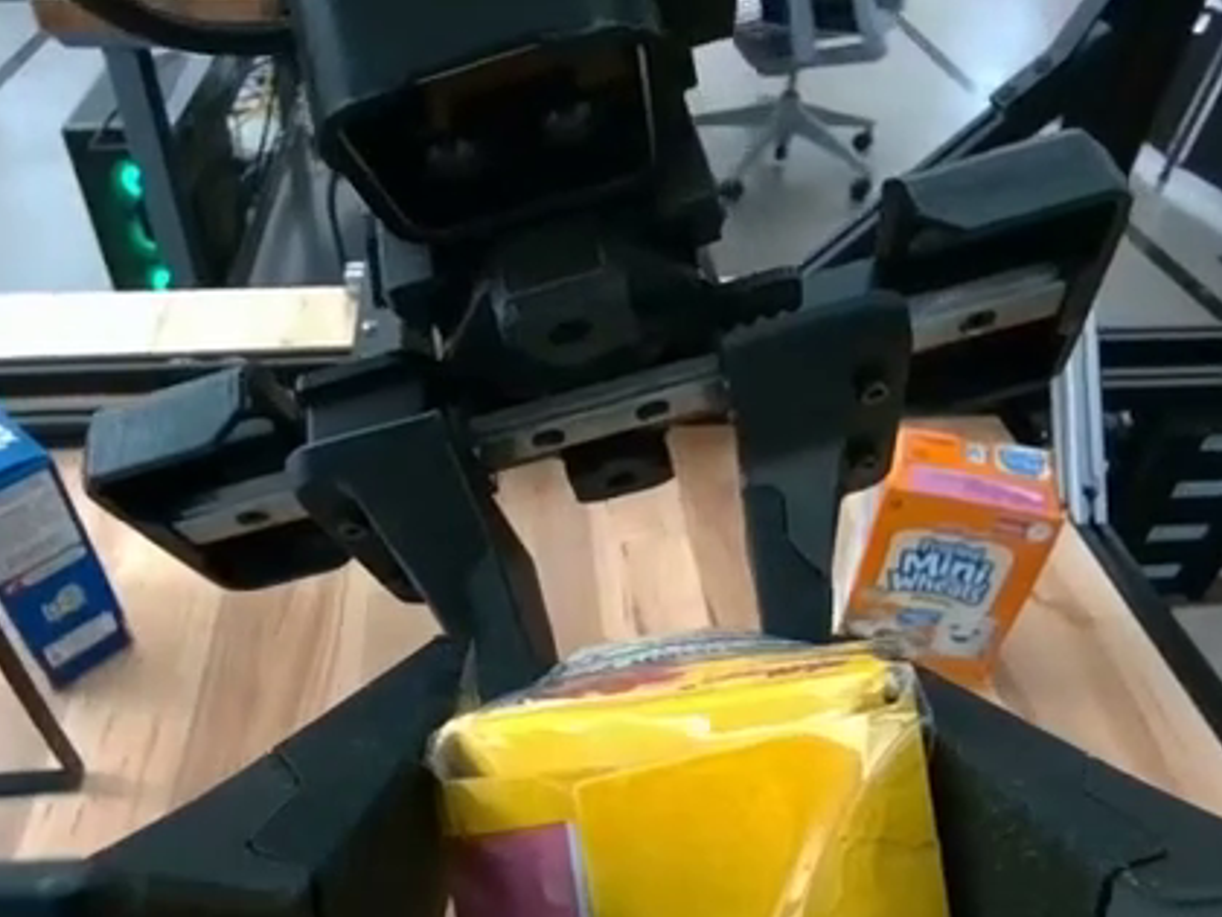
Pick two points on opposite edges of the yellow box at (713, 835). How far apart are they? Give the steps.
Real size ≈ 4.0 cm
Edge pixels: (449, 835), (935, 835)
Size in pixels = 935 - 449 = 486 px
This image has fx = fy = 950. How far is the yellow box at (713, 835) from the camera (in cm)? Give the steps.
Depth = focal length × real size / size in pixels = 950 × 4.0 / 486 = 7.8 cm
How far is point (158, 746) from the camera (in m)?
0.427
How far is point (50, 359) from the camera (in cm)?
61.7
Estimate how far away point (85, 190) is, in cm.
194.9
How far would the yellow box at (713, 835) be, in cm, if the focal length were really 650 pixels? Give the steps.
Depth = focal length × real size / size in pixels = 650 × 4.0 / 486 = 5.3 cm
